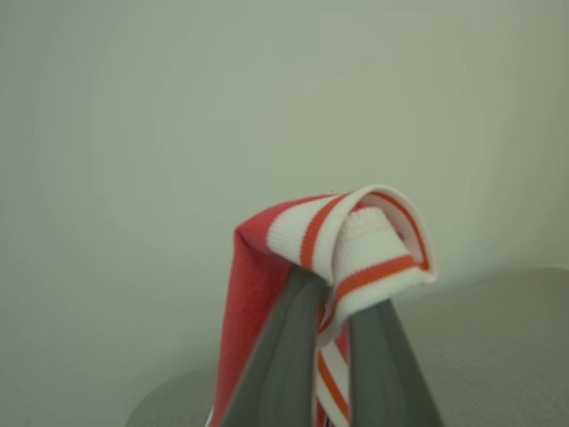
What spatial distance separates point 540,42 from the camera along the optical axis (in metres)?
0.395

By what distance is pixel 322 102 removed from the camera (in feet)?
1.215

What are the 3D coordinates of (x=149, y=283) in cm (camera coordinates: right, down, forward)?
(-18.0, 9.4, 40.5)

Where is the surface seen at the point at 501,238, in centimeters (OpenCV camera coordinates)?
(40.0, 4.5, 49.3)

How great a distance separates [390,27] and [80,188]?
1.349 ft

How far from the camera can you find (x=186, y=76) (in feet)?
1.112

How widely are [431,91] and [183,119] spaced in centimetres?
32.0

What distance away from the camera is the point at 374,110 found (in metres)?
0.384

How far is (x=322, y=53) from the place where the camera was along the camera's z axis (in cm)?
35.5

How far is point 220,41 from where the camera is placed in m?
0.335

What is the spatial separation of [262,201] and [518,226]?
476 millimetres

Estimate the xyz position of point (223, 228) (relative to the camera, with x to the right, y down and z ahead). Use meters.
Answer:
(-0.081, 0.020, 0.400)

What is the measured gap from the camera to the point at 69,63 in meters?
0.319

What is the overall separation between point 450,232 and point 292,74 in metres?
0.353

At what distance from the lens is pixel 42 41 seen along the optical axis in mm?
313

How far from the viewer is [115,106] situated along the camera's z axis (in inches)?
13.28

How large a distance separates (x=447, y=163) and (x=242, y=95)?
12.21 inches

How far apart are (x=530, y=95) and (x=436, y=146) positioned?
17.3 centimetres
